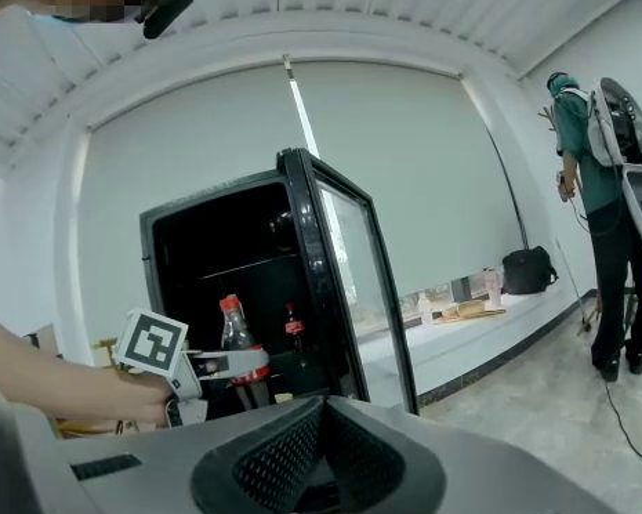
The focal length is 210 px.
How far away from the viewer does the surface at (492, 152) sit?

The surface at (492, 152) appears at a camera distance of 152.0 cm.

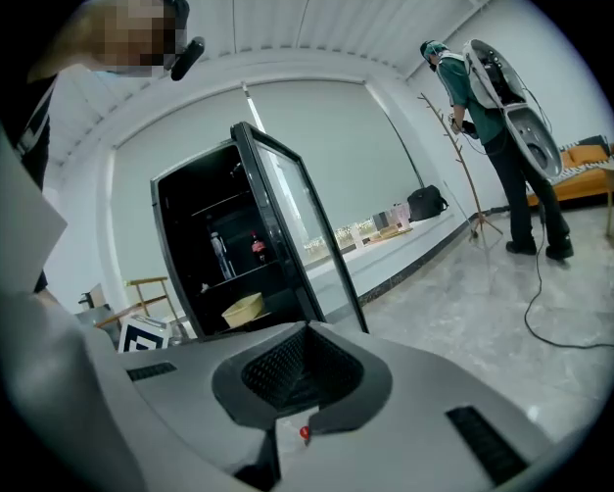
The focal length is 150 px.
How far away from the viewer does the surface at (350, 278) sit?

The surface at (350, 278) appears at a camera distance of 70.6 cm.

